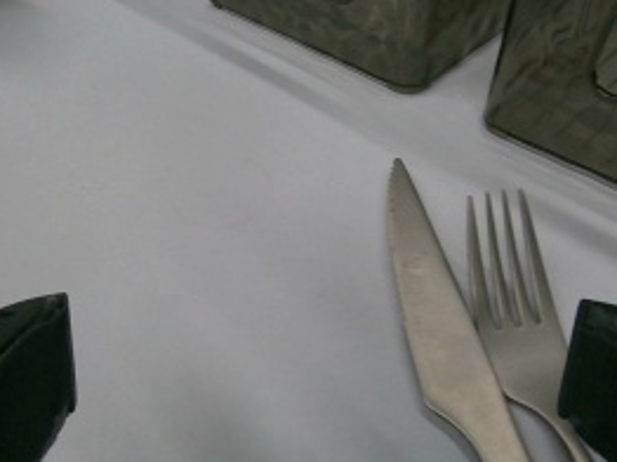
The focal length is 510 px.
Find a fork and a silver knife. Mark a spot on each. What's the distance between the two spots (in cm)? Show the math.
Fork: at (514, 317), depth ~ 15.2 cm
Silver knife: at (460, 385), depth ~ 14.0 cm
Gap in the image plane ~ 2.7 cm
Depth gap = 15.2 - 14.0 = 1.2 cm
Distance = sqrt(gap in the image plane**2 + depth gap**2) = sqrt(2.7**2 + 1.2**2) = 3.0 cm
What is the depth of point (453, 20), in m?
0.206
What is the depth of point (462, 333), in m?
0.148
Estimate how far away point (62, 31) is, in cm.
29.5
